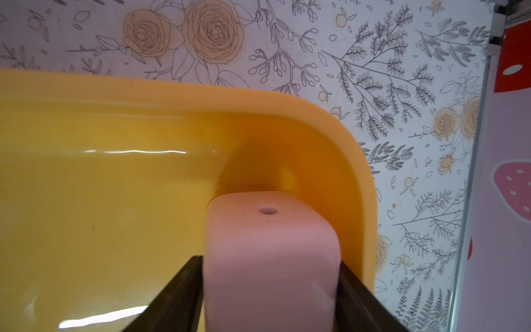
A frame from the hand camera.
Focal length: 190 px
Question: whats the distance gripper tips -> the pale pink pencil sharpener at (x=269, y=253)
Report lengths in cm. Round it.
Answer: Around 3 cm.

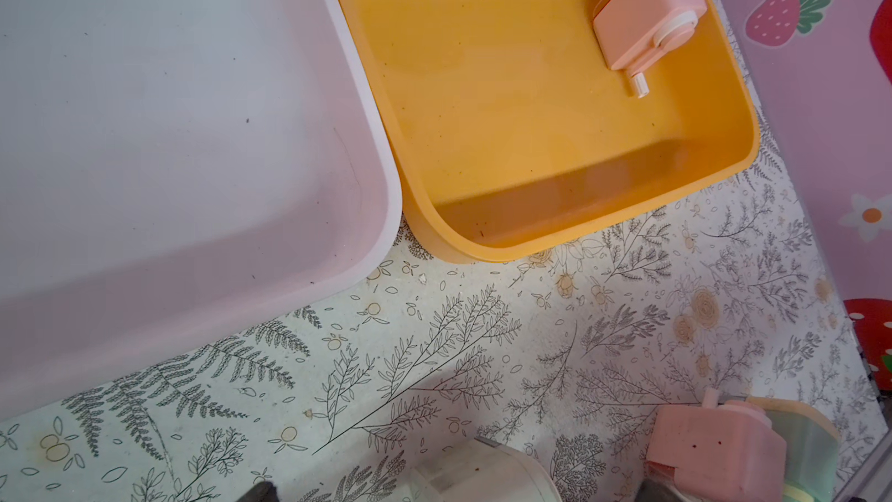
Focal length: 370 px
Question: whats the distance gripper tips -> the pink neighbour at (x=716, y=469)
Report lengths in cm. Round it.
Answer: Around 25 cm.

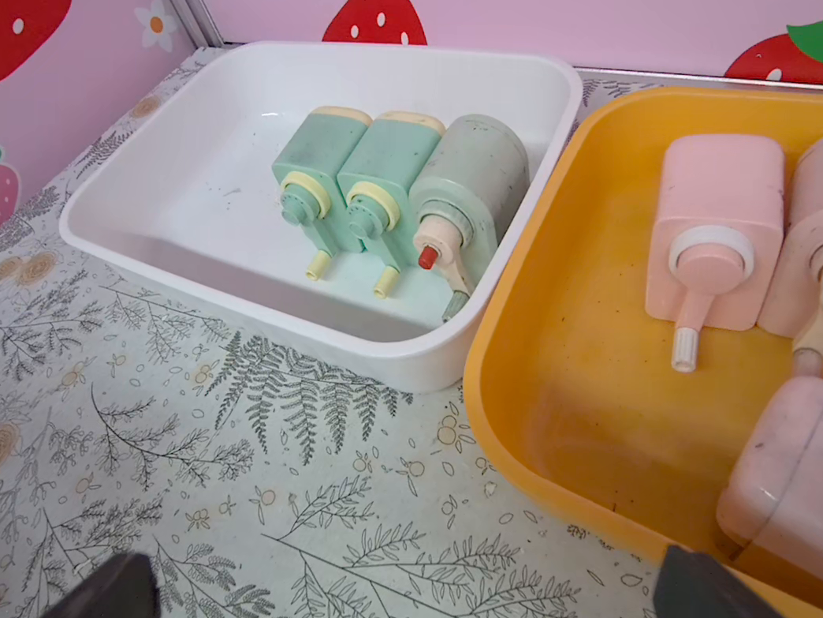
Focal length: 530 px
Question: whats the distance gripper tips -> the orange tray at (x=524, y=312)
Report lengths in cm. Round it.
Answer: Around 20 cm.

